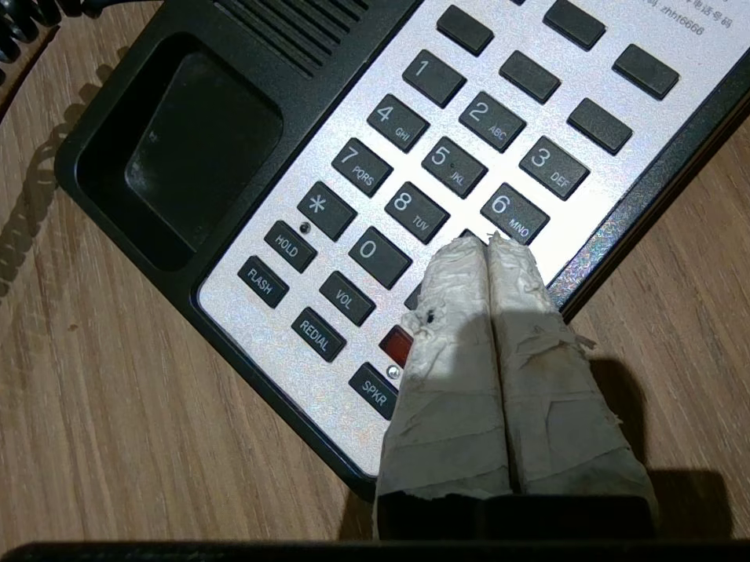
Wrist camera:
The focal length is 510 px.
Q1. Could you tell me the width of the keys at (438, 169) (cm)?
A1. Approximately 1.0cm.

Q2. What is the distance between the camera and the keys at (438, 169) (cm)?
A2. Looks like 13.3cm.

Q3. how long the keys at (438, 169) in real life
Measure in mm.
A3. 15mm or so.

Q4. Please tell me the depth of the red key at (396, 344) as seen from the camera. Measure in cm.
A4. I'd say 13.3cm.

